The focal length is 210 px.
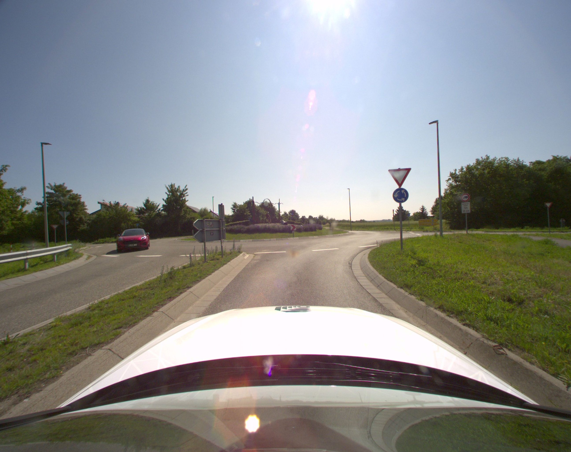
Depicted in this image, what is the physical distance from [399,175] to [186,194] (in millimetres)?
45381

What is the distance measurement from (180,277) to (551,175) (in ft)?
214

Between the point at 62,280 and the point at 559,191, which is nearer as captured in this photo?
the point at 62,280

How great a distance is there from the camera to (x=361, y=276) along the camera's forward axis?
19.9 ft

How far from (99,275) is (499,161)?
5732cm

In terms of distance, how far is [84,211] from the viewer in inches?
1673

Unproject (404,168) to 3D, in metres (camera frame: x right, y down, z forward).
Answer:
(4.57, -2.21, 8.46)

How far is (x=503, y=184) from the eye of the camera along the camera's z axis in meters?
36.9

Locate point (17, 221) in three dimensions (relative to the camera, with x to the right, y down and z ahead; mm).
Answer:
(-30586, -364, 24006)

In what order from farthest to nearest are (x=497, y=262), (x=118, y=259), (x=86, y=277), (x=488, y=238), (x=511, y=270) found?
(x=488, y=238) → (x=118, y=259) → (x=86, y=277) → (x=497, y=262) → (x=511, y=270)

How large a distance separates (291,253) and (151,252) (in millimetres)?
9219

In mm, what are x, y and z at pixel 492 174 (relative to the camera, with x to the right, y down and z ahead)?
(35107, -8622, 36897)

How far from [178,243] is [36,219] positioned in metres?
43.6

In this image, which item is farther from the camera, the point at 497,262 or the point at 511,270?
the point at 497,262

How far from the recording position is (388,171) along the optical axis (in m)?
8.55

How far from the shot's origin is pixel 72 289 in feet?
18.7

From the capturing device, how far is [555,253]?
941 centimetres

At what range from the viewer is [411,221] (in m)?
47.0

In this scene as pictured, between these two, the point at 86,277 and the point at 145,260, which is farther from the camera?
the point at 145,260

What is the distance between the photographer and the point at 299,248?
39.7 ft

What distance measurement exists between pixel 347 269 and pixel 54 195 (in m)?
55.3

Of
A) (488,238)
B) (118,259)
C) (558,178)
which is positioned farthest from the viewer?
(558,178)

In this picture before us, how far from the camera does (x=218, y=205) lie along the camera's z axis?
876 centimetres
